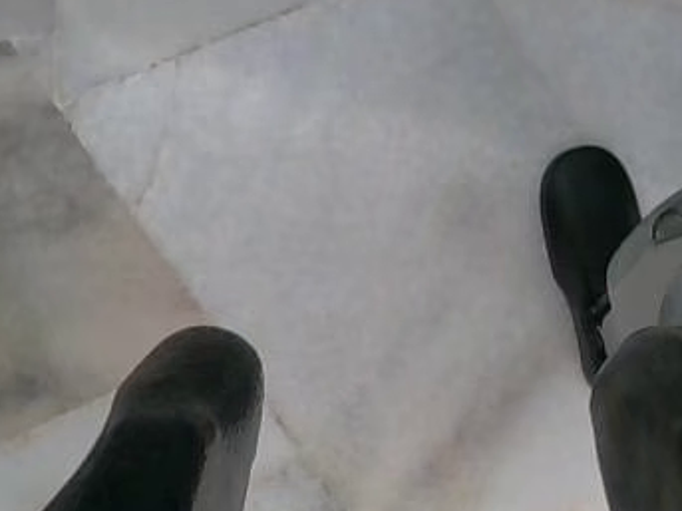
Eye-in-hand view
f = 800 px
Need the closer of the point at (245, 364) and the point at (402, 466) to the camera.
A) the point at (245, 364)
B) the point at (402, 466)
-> A
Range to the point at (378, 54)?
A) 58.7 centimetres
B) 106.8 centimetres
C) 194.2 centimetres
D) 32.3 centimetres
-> A
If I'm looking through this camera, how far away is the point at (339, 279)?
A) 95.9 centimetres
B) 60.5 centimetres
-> B
